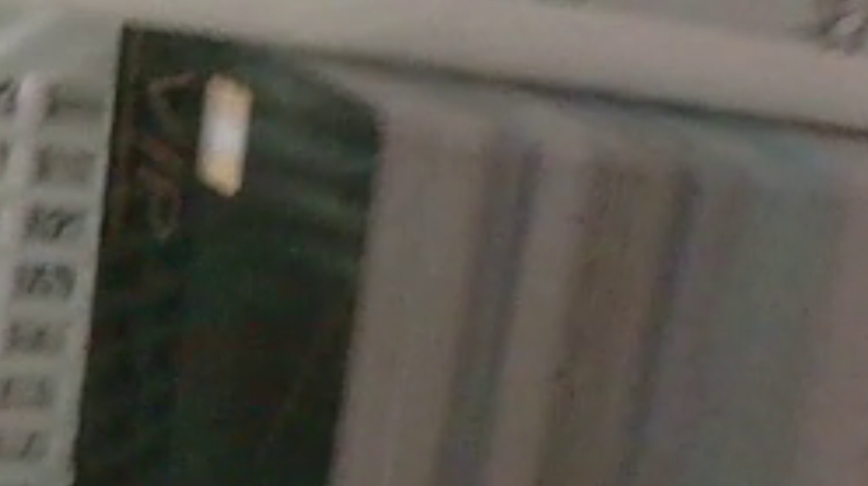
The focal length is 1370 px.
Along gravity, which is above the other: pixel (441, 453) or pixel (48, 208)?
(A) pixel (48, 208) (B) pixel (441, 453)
B
